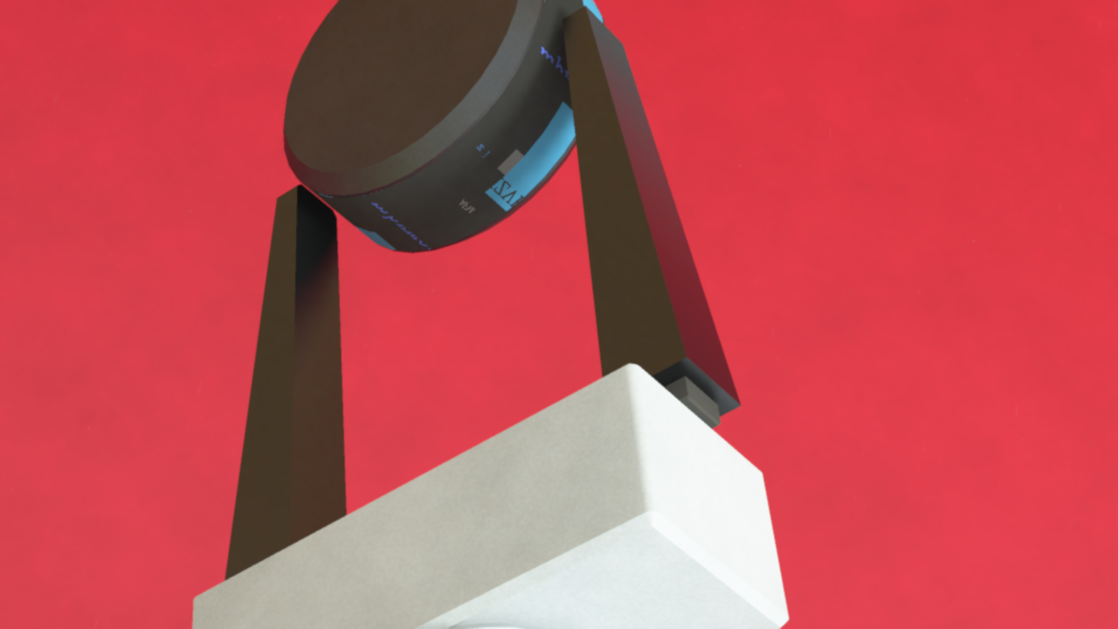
- the can at pixel (431, 114) depth value: 517 millimetres
- lens-to-point at (561, 94) distance: 524 millimetres
- range to the point at (220, 508): 1233 millimetres
- viewer distance to the point at (548, 36): 521 millimetres
- depth order the point at (53, 424) vs the point at (359, 172) - farther: the point at (53, 424)
- the point at (1066, 189) distance from viewpoint: 1412 millimetres
- viewer distance to the point at (525, 373): 1299 millimetres
- dist the can at pixel (431, 114) to the point at (359, 172): 24 millimetres
